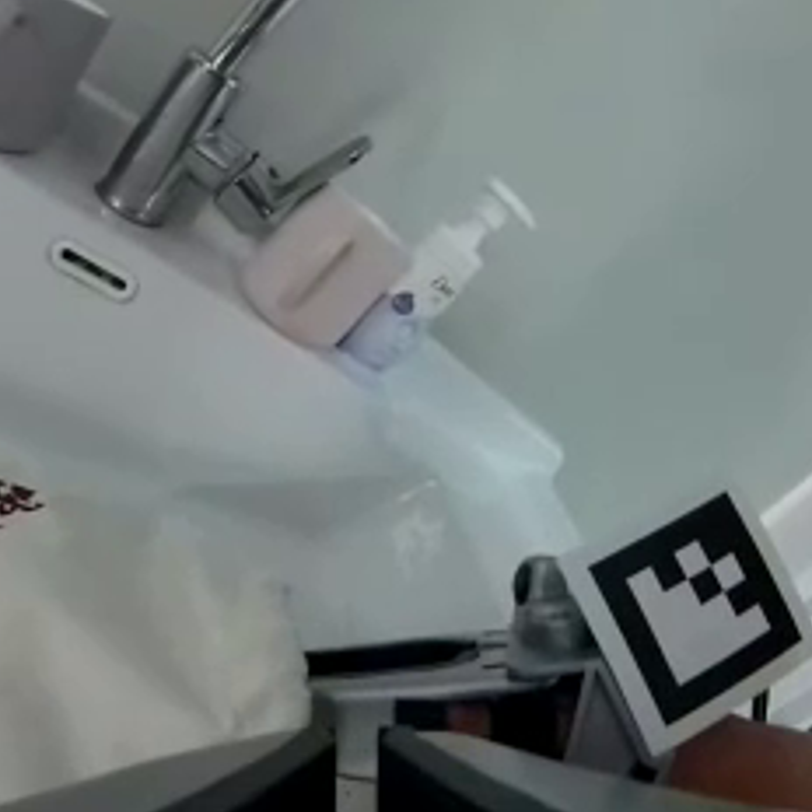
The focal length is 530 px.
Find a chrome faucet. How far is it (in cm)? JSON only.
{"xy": [183, 145], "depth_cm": 27.8}
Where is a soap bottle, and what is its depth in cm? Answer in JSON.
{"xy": [323, 267], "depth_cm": 30.9}
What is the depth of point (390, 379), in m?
0.45
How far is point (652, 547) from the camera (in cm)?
14.1
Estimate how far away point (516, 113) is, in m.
0.47
